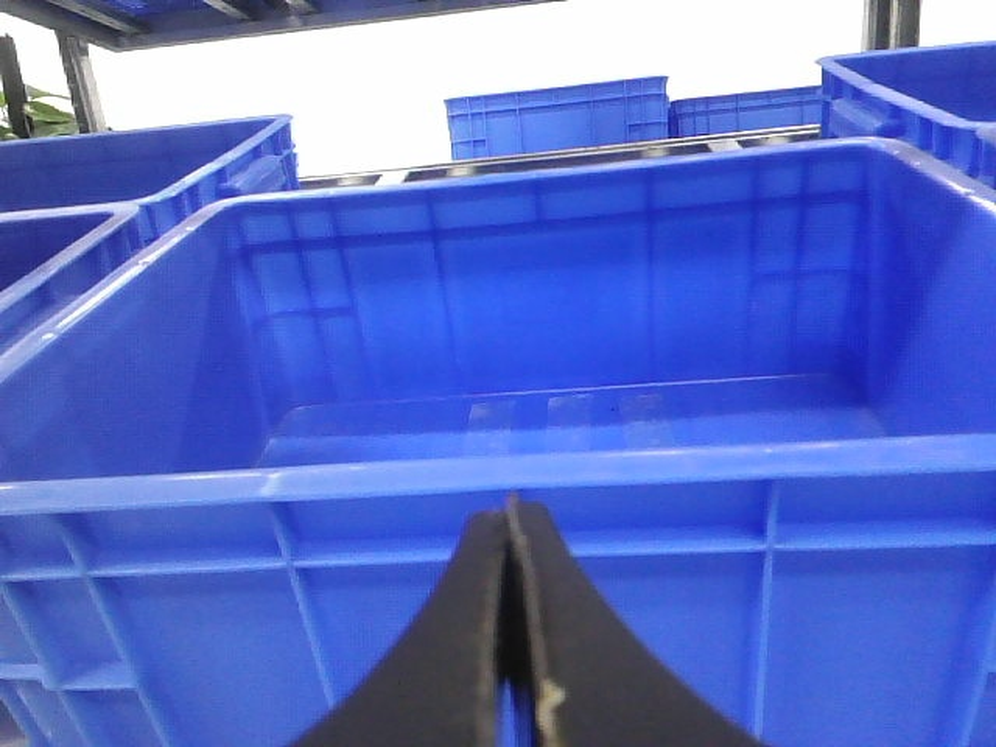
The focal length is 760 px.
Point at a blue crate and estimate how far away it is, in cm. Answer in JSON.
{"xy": [613, 112], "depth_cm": 137.8}
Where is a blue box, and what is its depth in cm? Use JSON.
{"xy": [758, 109], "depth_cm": 161.3}
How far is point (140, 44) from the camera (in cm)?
198.9
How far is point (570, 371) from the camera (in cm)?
52.9
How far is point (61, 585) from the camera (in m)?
0.24
